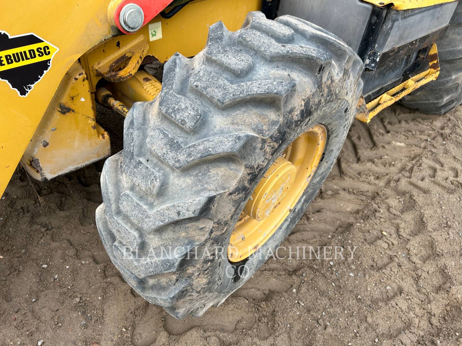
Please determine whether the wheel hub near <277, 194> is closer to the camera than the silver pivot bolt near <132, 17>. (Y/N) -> N
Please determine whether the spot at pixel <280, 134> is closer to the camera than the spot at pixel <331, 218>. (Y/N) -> Y
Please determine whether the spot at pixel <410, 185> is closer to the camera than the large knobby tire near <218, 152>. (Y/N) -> N
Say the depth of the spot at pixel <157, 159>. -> about 4.3 feet
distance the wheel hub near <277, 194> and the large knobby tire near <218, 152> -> about 1.6 feet
